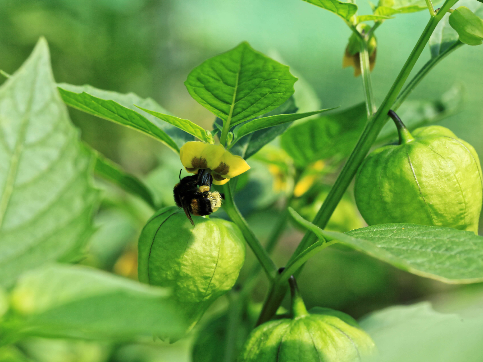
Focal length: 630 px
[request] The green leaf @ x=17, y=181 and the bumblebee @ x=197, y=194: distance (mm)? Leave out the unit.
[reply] 51
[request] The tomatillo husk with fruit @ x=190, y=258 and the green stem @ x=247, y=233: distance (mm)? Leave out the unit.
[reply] 23
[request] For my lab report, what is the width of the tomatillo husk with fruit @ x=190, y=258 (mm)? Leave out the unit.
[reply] 31
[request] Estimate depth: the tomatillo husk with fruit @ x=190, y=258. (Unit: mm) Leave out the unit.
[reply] 180
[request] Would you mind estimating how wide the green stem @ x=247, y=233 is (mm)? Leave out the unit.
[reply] 3
